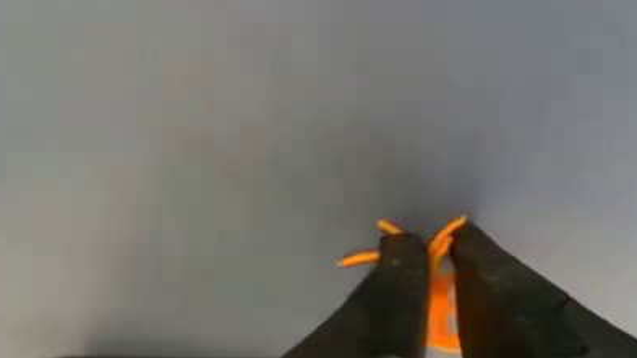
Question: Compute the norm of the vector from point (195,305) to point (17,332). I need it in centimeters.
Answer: Straight line: 4.9 cm.

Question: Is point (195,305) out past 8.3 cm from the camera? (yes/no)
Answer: yes

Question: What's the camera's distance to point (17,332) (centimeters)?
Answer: Estimated at 13.8 cm.

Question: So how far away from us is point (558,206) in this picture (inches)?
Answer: Estimated at 3.8 in.

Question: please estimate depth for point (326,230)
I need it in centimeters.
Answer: Depth: 10.6 cm.

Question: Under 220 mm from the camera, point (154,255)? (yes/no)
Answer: yes

